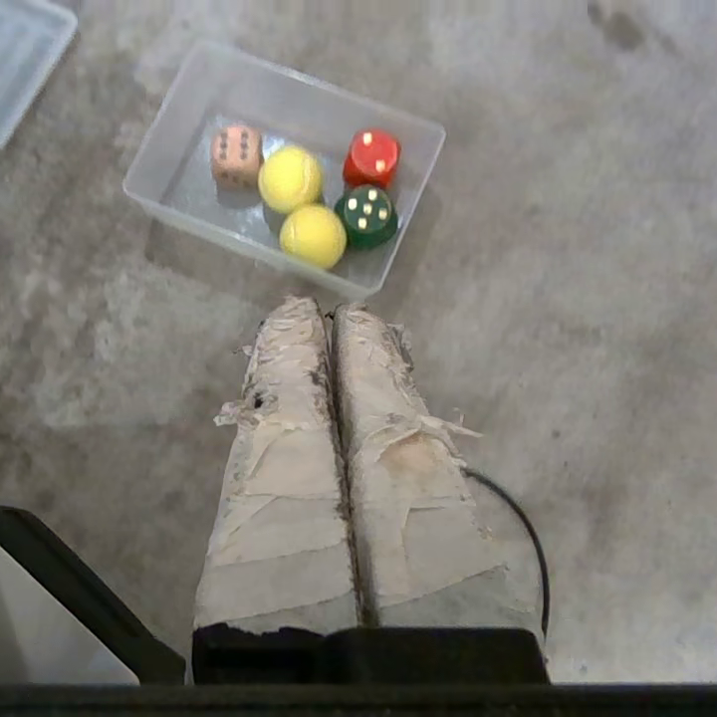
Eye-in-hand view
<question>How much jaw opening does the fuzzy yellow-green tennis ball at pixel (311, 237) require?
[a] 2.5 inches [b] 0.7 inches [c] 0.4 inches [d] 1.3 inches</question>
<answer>a</answer>
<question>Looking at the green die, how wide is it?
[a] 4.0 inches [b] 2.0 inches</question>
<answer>b</answer>
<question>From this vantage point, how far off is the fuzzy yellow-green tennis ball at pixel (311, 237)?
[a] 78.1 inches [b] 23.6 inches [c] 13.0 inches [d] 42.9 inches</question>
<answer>b</answer>
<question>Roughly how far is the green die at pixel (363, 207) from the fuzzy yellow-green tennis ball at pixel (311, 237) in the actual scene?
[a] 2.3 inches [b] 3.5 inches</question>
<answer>a</answer>
